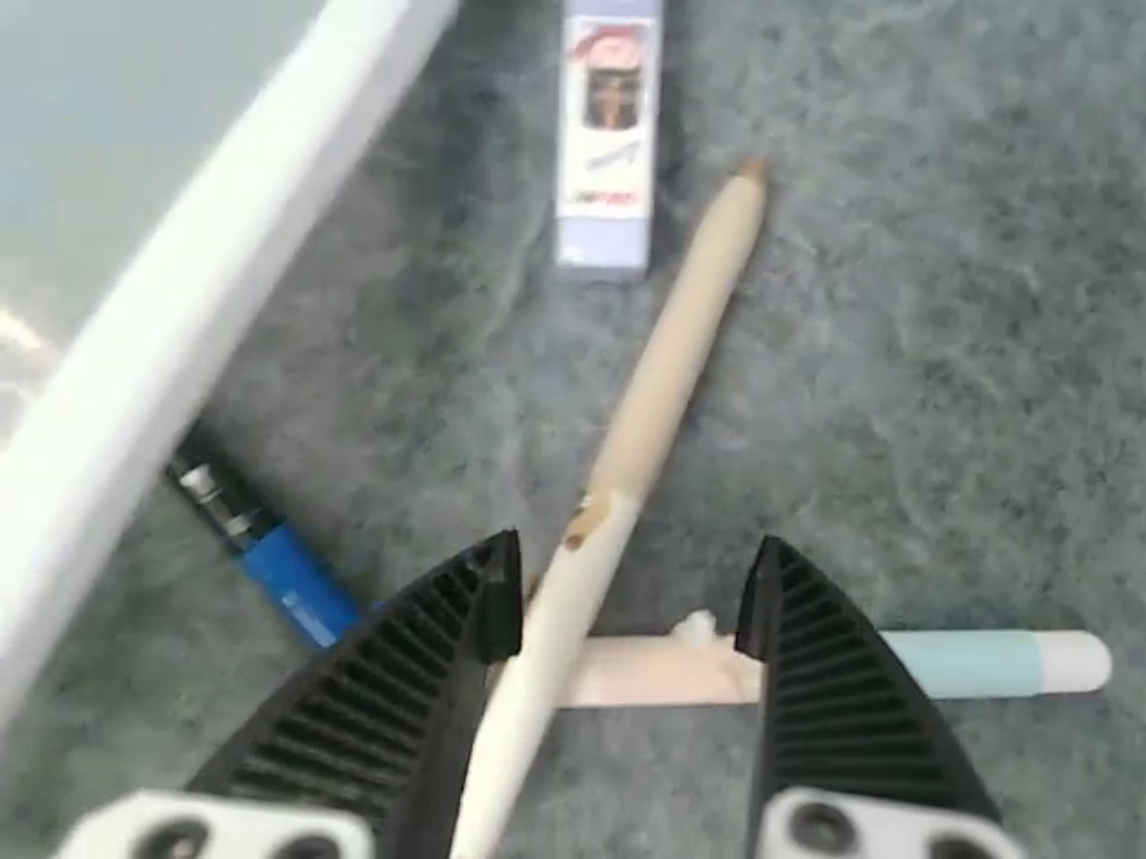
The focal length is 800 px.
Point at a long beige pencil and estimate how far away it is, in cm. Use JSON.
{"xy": [677, 349], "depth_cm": 16.4}
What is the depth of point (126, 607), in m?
0.170
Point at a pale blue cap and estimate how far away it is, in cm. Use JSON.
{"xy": [949, 663], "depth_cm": 16.2}
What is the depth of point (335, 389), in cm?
17.3
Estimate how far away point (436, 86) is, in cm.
17.6
